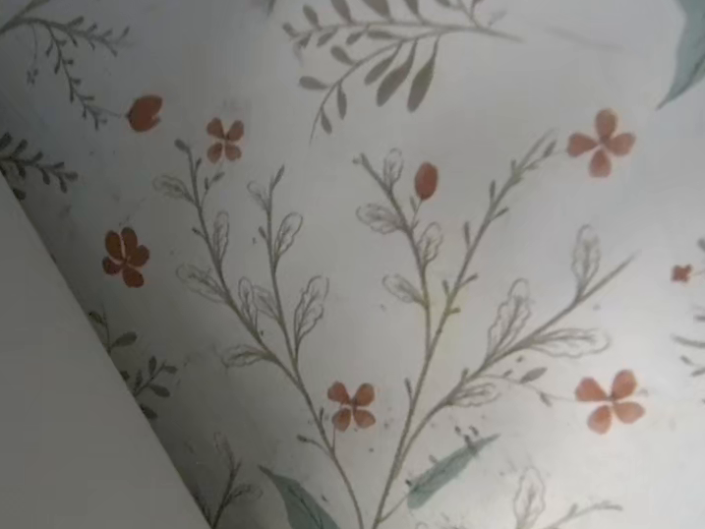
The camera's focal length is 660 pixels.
measured depth of the point at (322, 454) ... 18.2 cm
camera proximity the point at (299, 451) vs the point at (661, 468) ... the point at (661, 468)
depth to the point at (72, 21) ... 19.2 cm
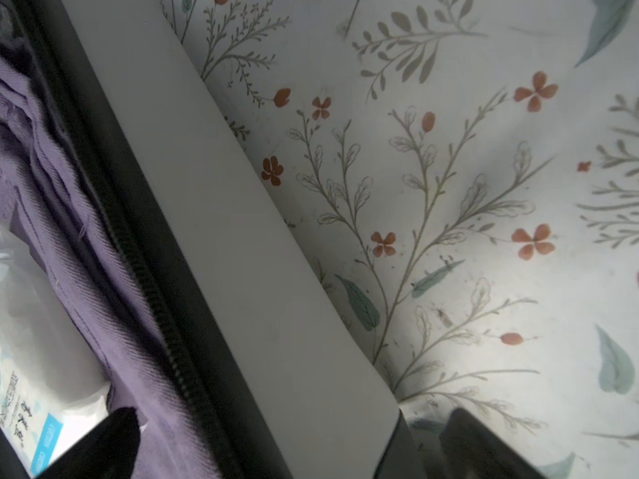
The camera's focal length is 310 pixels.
measured depth of the point at (596, 125) ... 12.5 cm
camera proximity the point at (357, 258) vs the point at (548, 287) ... the point at (548, 287)
depth to the point at (614, 304) ... 13.1 cm
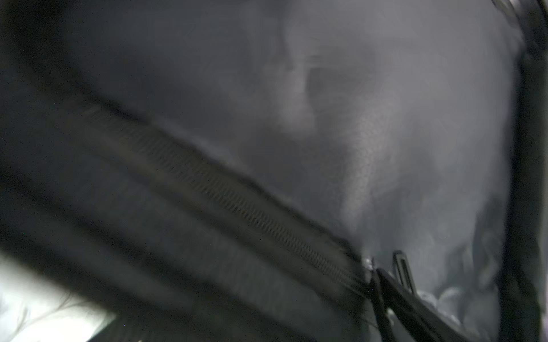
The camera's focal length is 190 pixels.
measured depth of the point at (424, 309) ... 6.8 cm
camera proximity the point at (386, 281) vs the point at (431, 323) ... the point at (431, 323)
depth to the point at (402, 312) ... 7.2 cm
